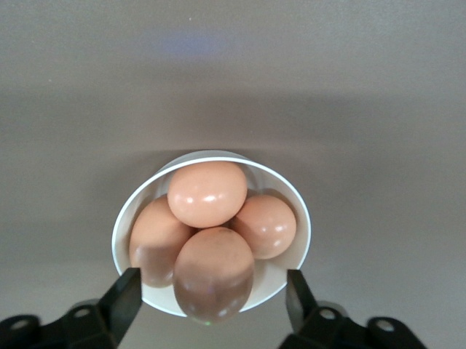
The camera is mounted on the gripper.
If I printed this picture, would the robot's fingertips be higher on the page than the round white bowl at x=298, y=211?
No.
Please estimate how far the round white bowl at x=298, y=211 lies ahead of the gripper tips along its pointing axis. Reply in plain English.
In the pointing direction, the distance still to close between the jaws and the round white bowl at x=298, y=211 is 2.1 centimeters.
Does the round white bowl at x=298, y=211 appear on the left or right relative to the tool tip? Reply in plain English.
To center on the round white bowl at x=298, y=211, the arm must translate right.
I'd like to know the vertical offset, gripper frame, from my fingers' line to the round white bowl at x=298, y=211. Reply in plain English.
The gripper's vertical error to the round white bowl at x=298, y=211, expressed in its own frame, is 3.5 centimeters up.
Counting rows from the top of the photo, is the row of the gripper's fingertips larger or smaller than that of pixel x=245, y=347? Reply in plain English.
The row number is smaller for the gripper's fingertips.
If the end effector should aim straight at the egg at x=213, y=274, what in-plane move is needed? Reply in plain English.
The gripper is lined up with the egg at x=213, y=274 once it moves 0.0 centimeters to the left and 1.1 centimeters up.
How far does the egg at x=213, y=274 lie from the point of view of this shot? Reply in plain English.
The egg at x=213, y=274 appears at a camera distance of 14.6 centimeters.
